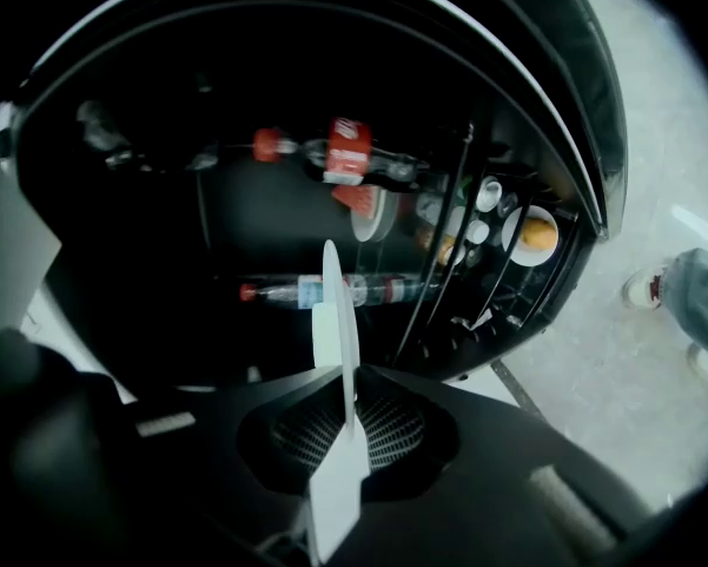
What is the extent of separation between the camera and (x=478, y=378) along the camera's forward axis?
556 mm

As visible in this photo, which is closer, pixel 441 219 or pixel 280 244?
pixel 441 219

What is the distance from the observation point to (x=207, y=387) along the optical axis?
0.176 m

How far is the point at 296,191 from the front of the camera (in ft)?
1.020

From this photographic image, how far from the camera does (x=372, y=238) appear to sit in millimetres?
278

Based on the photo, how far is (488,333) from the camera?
0.337 m

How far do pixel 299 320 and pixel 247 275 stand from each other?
17.7 cm

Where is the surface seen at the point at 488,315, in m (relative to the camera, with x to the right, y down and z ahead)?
(0.303, 0.072, 0.343)

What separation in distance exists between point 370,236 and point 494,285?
0.794 feet

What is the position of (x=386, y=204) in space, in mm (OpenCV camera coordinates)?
(46, -110, 233)

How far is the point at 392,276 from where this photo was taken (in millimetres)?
366

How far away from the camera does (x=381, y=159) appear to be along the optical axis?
0.441ft

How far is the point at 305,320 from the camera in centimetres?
31.1

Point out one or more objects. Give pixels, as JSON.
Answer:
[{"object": "plate", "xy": [346, 329]}, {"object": "door shelves", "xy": [518, 235]}]

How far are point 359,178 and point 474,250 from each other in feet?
1.057

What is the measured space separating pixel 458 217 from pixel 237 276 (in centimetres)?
47.3

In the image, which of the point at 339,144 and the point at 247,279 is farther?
the point at 247,279

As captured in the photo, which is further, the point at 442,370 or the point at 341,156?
the point at 442,370
